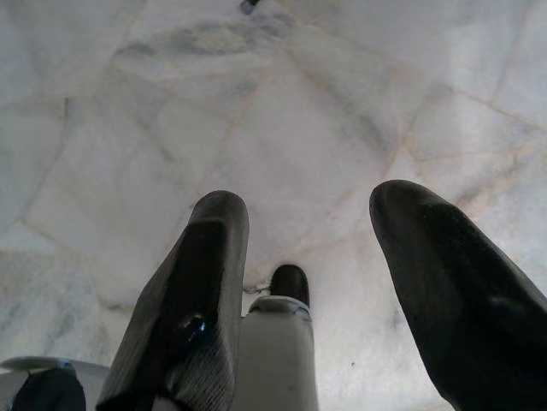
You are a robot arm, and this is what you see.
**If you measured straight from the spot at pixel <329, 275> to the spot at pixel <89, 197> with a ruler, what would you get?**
49.6 cm

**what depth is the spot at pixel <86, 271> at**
67.7 cm

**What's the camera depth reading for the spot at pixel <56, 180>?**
71.4 cm

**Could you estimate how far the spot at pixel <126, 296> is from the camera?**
66.0 cm

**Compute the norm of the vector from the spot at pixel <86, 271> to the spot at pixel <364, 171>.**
56.5 cm

